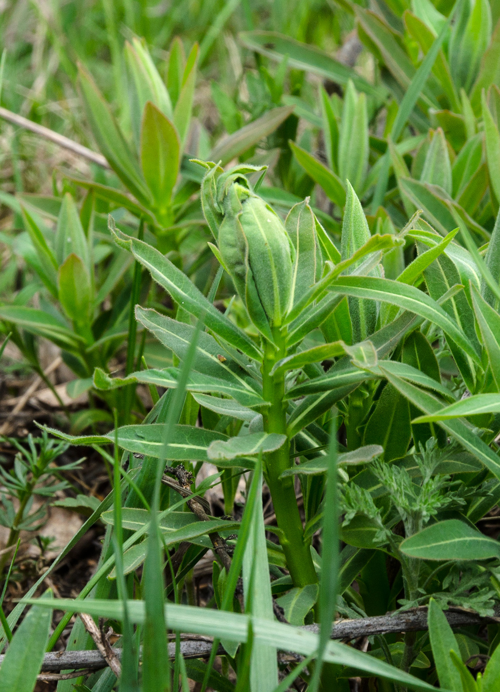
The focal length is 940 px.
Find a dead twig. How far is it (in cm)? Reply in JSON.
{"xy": [197, 510], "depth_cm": 34.7}
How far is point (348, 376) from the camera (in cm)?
31.5
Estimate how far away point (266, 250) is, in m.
0.306
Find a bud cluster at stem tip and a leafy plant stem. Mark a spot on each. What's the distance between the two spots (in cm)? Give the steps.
Bud cluster at stem tip: at (250, 244), depth ~ 30.6 cm
Leafy plant stem: at (276, 470), depth ~ 32.9 cm
Offset across the image ~ 7.7 cm
Depth offset = 32.9 - 30.6 = 2.3 cm
Distance = sqrt(offset across the image**2 + depth offset**2) = sqrt(7.7**2 + 2.3**2) = 8.0 cm
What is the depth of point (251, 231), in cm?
30.5
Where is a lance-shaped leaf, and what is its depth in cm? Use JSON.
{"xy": [258, 596], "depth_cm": 29.6}
